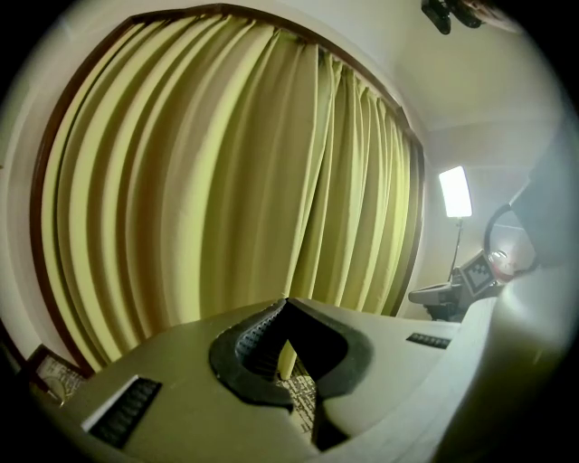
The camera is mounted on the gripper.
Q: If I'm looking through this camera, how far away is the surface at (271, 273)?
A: 52.5 cm.
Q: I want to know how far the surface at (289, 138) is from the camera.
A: 48.8 cm.
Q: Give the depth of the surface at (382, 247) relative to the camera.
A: 98.2 cm.
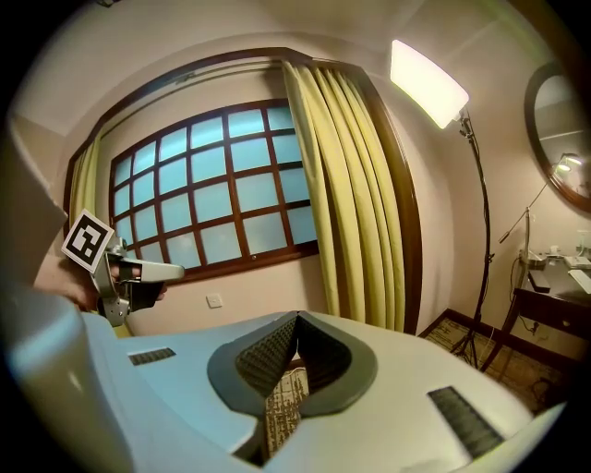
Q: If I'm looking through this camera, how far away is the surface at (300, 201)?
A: 83.5 cm.
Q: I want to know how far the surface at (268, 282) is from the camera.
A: 81.9 cm.
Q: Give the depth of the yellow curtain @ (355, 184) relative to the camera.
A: 68.2 cm.
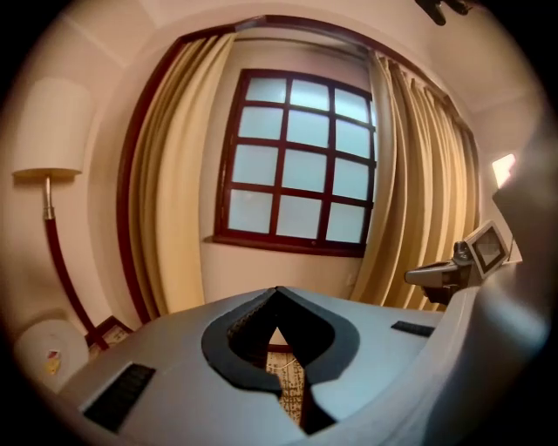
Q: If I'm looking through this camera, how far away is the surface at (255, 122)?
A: 62.9 cm.
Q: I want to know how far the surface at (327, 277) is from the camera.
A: 72.6 cm.
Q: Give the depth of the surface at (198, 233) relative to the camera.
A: 58.8 cm.
